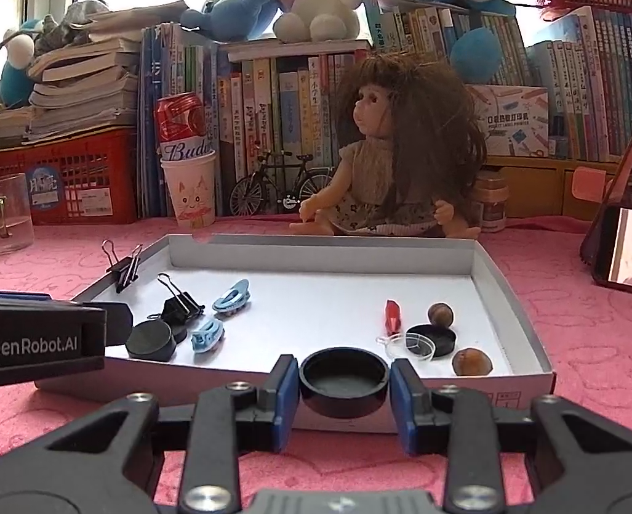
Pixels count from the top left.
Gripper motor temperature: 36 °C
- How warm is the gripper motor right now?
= The gripper motor is at 36 °C.
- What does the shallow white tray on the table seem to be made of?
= Cardboard
- Is it the surface at x=224, y=315 or the surface at x=288, y=470 that's farther from the camera?
= surface at x=224, y=315
- Between the surface at x=613, y=363 and the surface at x=288, y=470, how far is it? Answer in meters. Digits only.
= 0.219
- What distance separates the surface at x=613, y=363 from the camera? Answer in meters. Digits only.
= 0.253
- Find the depth of the round black cap at x=344, y=373. Answer in meters. Digits only.
= 0.152
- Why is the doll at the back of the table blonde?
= The doll isn't blonde; its hair is brown.
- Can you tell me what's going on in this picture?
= A gripper holds a round black object in front of a shallow white box of small items on a pink-covered table, with a doll, a model bicycle and shelves of books behind.
